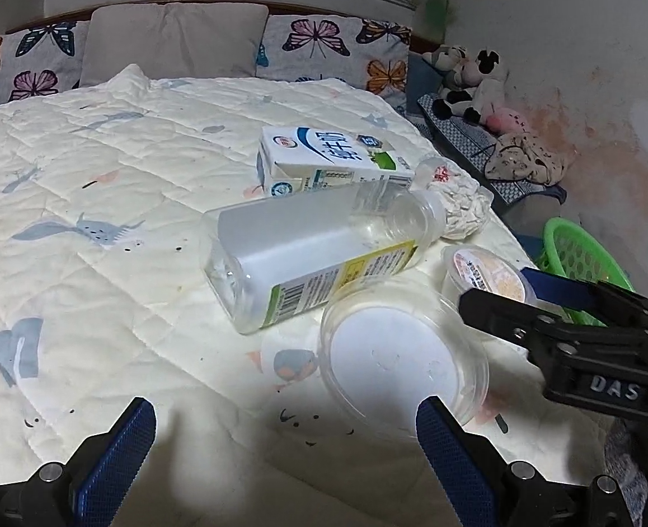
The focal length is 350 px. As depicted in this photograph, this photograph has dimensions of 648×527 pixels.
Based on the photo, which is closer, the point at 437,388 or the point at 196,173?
the point at 437,388

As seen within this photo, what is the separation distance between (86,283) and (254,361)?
0.108 metres

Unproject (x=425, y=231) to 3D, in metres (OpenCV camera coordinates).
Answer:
(0.068, -0.023, 0.225)

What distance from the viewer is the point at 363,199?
245 millimetres

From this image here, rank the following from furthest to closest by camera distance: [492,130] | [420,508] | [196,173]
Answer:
1. [492,130]
2. [196,173]
3. [420,508]

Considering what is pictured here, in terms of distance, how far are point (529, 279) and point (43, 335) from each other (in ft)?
0.975

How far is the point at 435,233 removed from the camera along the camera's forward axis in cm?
23.5

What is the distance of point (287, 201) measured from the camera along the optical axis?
0.189 meters

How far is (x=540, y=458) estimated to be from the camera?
149 millimetres

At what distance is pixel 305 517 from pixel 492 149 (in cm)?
119.3

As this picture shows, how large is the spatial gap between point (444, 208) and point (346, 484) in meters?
0.189

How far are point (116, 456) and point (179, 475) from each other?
52mm

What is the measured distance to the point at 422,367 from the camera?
0.176 metres

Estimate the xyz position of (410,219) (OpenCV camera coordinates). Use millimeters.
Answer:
(61, -32, 236)

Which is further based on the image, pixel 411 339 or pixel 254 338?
pixel 411 339

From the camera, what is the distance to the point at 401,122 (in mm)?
462

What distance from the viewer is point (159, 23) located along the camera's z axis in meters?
0.794

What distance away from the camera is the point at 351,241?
23.6cm

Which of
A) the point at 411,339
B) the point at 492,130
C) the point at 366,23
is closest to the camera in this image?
the point at 411,339

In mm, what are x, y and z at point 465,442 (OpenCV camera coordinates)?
(41, 48, 81)

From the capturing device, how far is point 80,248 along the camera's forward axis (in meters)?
0.177

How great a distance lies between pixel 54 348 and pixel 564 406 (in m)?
0.313
